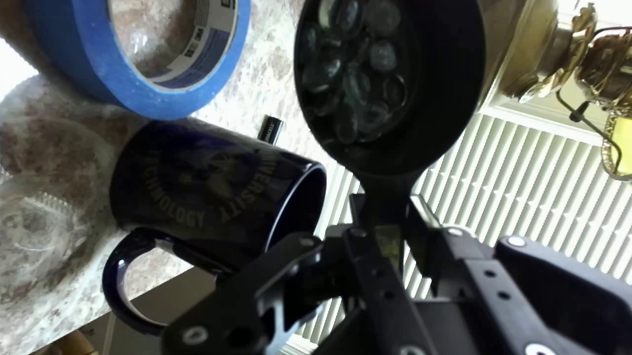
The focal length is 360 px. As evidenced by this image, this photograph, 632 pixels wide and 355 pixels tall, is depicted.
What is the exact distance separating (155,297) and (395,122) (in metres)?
0.91

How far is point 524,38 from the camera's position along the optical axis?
0.919 feet

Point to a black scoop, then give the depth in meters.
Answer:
[452, 94], 0.138 meters

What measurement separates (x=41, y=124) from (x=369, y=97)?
0.14 meters

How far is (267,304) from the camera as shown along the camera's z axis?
3.78 inches

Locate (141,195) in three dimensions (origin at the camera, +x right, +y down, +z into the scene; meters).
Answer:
(-0.090, 0.008, 0.184)

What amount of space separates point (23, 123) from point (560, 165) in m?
0.68

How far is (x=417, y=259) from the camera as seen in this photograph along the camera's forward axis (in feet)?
0.48

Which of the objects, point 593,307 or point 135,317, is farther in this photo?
point 135,317

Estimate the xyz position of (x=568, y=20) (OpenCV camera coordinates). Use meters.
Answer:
(0.219, -0.139, 0.318)

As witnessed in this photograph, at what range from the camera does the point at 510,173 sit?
61.4 cm

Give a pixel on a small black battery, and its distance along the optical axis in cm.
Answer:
(271, 129), 32.8 cm

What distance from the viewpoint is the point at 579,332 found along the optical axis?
0.330 feet

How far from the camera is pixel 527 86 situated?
0.973 feet

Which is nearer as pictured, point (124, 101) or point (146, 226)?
point (124, 101)

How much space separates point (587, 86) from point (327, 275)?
31.5cm

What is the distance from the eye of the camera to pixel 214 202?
0.566 feet

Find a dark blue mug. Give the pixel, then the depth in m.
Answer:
(212, 182), 0.175 m

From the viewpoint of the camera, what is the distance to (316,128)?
0.15 metres

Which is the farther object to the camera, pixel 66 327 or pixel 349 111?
pixel 66 327
